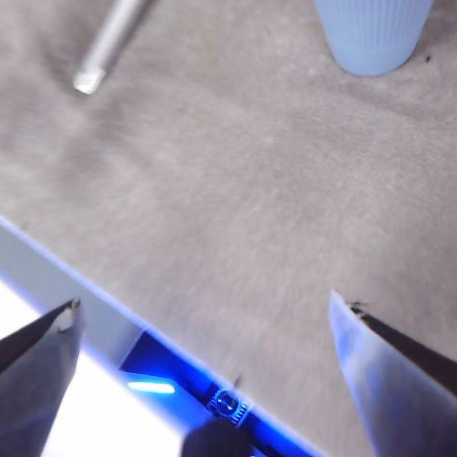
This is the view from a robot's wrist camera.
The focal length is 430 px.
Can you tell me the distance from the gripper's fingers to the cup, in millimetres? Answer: 198
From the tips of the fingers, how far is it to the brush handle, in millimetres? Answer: 323
